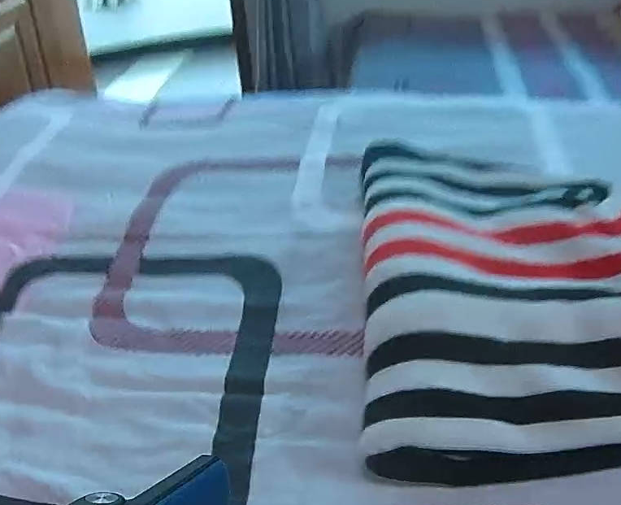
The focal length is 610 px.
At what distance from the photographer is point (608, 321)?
330 millimetres

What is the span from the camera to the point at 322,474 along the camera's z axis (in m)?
0.320

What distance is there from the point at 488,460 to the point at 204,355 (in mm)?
200

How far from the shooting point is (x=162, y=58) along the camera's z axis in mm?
3457

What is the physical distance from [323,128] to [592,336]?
390 mm

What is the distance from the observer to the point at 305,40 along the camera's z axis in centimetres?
192.8

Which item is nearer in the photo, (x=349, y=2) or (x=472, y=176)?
(x=472, y=176)

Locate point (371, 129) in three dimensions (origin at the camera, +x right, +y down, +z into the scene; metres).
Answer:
(0.060, -0.127, 0.624)

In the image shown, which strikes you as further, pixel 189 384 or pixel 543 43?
pixel 543 43

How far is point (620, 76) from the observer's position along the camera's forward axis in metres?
1.458

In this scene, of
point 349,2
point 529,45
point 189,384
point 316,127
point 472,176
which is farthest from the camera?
point 349,2

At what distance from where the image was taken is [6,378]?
405mm

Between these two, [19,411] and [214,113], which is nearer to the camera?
[19,411]

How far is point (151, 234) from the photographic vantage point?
517mm

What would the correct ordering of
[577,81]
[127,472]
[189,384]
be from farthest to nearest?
[577,81] → [189,384] → [127,472]

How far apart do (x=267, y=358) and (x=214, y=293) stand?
0.264 ft

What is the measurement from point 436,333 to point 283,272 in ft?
0.522

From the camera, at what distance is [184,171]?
0.592 metres

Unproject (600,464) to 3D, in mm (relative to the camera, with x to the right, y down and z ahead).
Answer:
(155, 114, 289)

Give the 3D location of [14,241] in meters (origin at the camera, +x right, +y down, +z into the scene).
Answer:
(-0.279, -0.016, 0.524)

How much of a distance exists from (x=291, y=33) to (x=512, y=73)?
2.506 feet

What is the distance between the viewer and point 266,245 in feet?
1.606

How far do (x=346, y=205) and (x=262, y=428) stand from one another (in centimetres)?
23.1
